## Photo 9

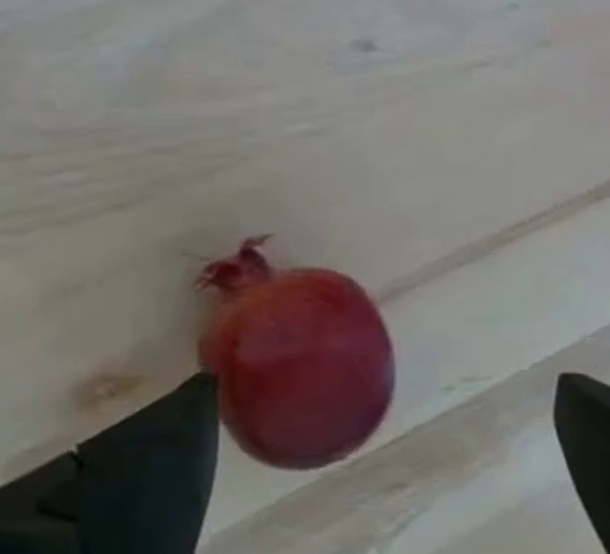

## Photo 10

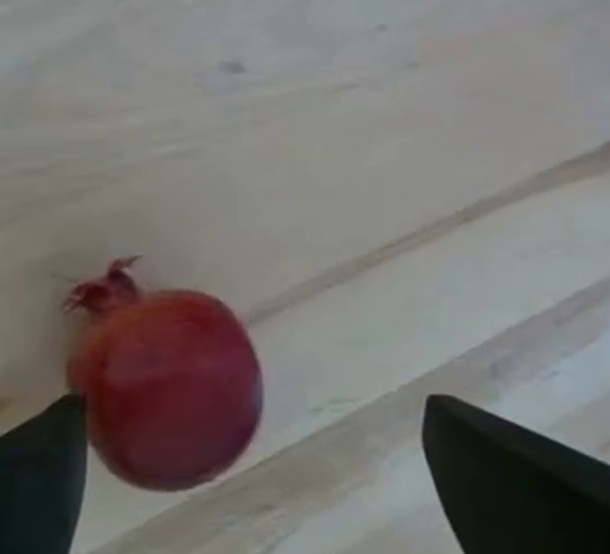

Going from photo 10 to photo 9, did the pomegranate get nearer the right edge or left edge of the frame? Right edge
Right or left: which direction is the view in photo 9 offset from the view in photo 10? Left
